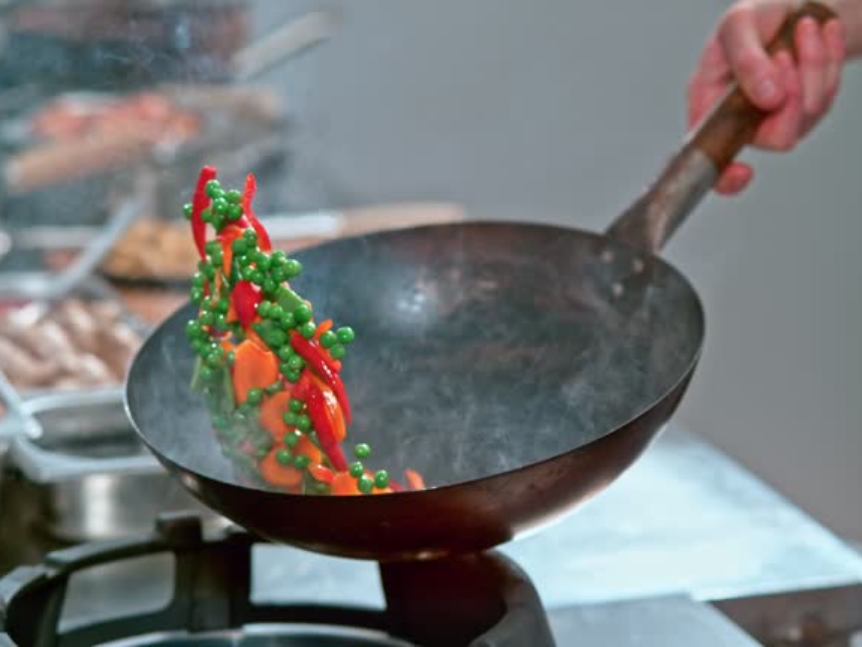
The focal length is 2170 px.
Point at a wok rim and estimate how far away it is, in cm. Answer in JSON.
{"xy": [473, 481], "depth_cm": 116.7}
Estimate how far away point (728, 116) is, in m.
1.50
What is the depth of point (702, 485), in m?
1.63
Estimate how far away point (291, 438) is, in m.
1.22
